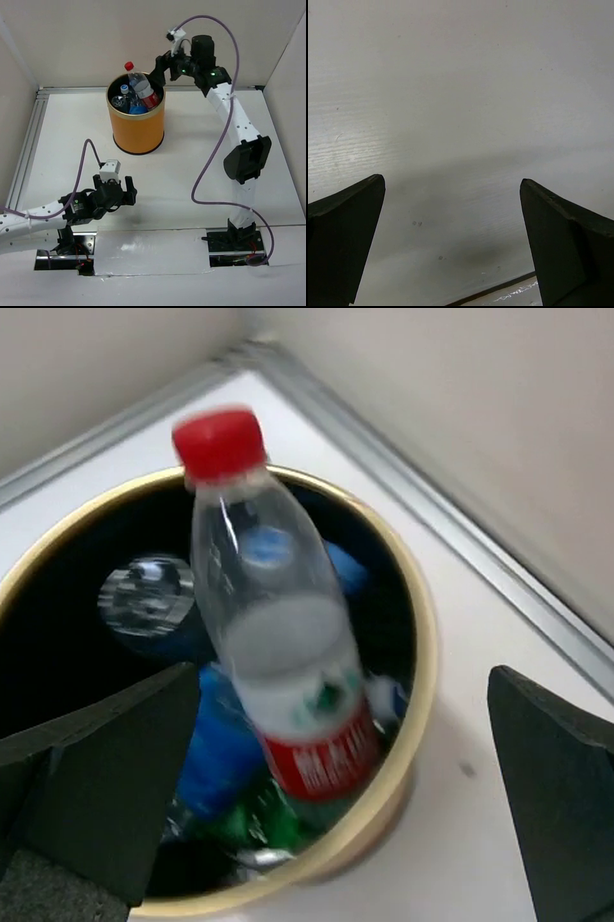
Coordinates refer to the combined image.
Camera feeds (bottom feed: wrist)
The Euclidean distance from the gripper fingertips to the green bottle at (253,827) is 19.9 centimetres.
The z-distance from the camera to the blue-labelled bottle at (215,749) is 28.5 centimetres.
Horizontally, the blue-labelled bottle at (215,749) is offset from the gripper to the left.
